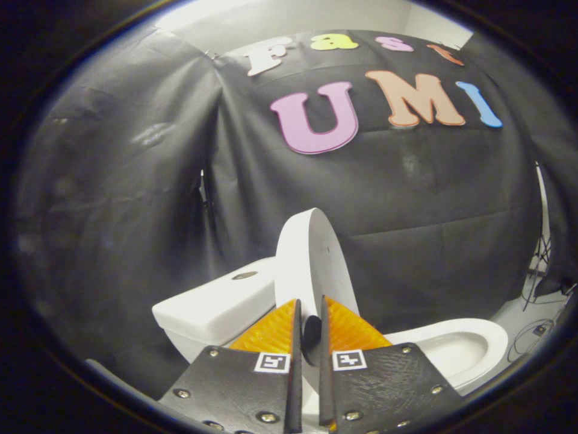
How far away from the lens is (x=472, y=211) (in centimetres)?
45.5

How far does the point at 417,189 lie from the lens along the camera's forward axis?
53.9 cm

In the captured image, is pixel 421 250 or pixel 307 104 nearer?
pixel 421 250

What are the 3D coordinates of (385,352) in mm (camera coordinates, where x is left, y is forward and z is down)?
(-40, 58, 68)

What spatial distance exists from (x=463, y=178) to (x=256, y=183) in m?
0.748

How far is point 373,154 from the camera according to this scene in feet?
1.916

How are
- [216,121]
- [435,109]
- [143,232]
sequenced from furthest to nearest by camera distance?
1. [216,121]
2. [435,109]
3. [143,232]

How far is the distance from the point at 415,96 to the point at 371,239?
639 millimetres

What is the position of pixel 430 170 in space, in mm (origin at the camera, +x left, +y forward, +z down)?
(-465, 517, -185)

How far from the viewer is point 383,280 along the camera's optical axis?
0.587 metres

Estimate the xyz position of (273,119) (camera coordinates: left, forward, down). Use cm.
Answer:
(7.1, 69.2, -44.0)

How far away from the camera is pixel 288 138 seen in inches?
26.70

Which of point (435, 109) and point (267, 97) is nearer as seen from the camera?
point (435, 109)

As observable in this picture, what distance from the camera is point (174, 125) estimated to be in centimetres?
50.1

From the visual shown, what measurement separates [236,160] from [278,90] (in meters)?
0.392

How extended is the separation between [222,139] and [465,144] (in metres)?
0.903

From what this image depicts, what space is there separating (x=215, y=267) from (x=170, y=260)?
15.4 centimetres

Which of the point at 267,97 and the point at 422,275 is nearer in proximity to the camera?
the point at 422,275

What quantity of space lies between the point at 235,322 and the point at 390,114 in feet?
2.482

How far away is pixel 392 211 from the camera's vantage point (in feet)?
1.874

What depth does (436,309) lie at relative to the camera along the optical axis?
50.5 cm

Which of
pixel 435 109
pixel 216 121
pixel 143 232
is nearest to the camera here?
pixel 143 232

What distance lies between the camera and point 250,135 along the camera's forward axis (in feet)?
2.314
